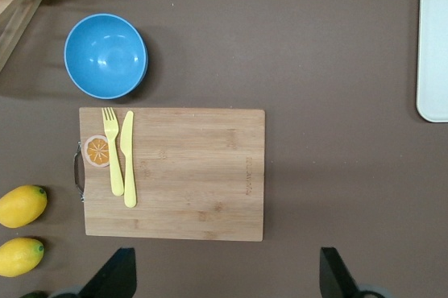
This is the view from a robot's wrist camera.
Distance, please: fingertips to the cutting board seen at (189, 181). Use cm. Tell me briefly.
Answer: roughly 40.5 cm
